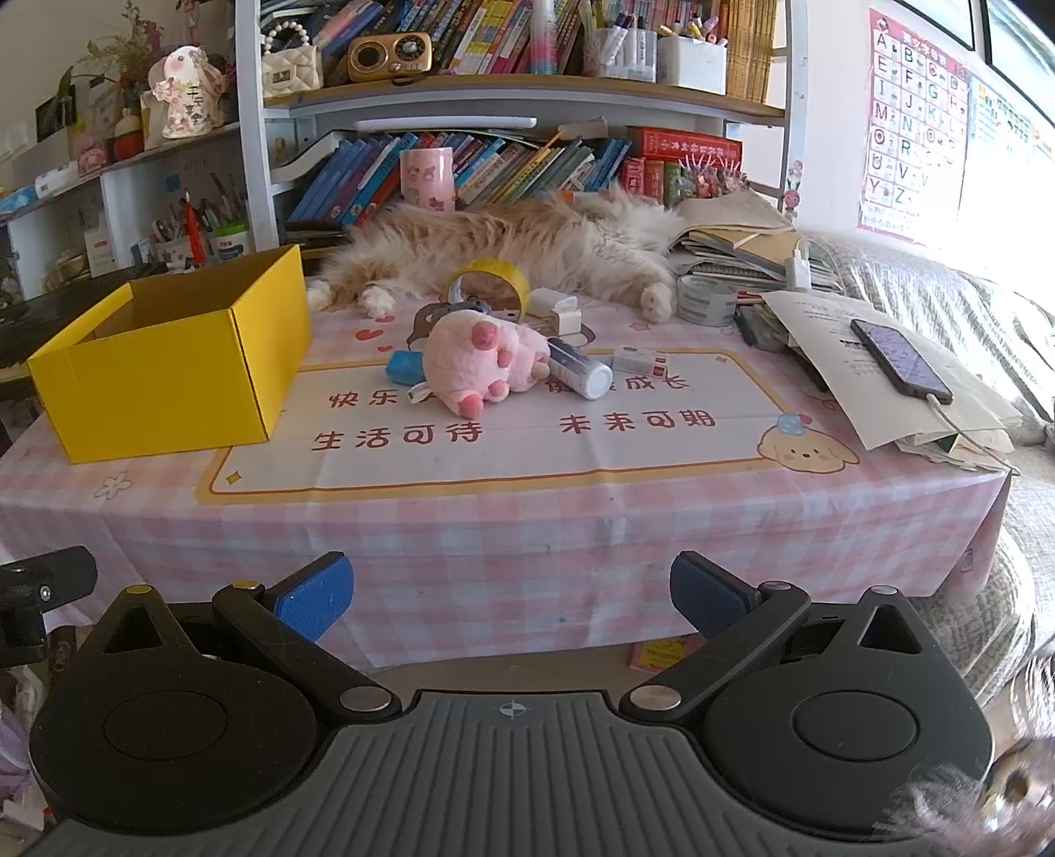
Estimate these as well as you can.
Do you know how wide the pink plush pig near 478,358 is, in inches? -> Probably around 3.8 inches.
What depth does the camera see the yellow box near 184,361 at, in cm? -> The depth is 31.6 centimetres.
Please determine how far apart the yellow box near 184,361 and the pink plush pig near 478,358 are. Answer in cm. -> About 23.2 centimetres.
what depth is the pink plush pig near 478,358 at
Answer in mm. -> The depth is 374 millimetres.
